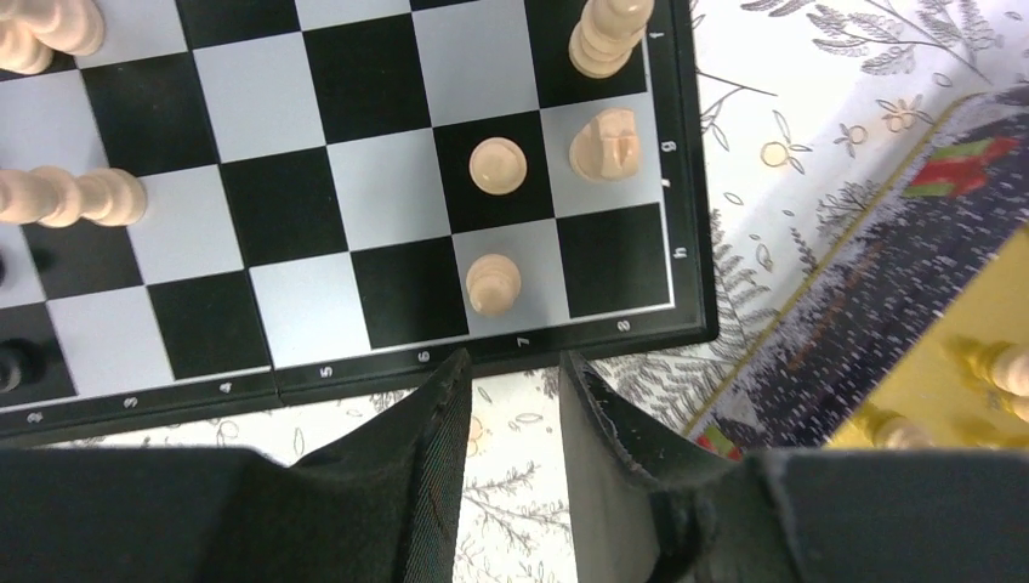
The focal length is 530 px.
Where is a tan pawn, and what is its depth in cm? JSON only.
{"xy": [490, 282], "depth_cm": 15.5}
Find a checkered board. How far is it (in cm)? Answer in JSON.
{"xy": [294, 114], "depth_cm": 15.1}
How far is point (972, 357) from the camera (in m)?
0.18
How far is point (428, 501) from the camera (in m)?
0.08
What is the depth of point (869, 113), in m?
0.17
